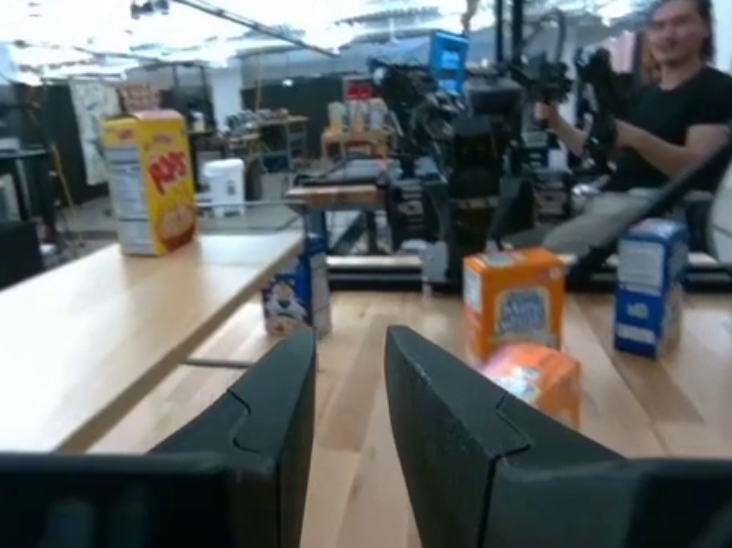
Query: To blur out the yellow cereal box at [143, 139] for privacy, which half of the image should I blur, left or right? Format: JSON
Result: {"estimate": "left"}
Query: If this photo were printed as a transparency, would the orange box at [529, 369] appear on the left or right when viewed face-up? Format: JSON
Result: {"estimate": "right"}
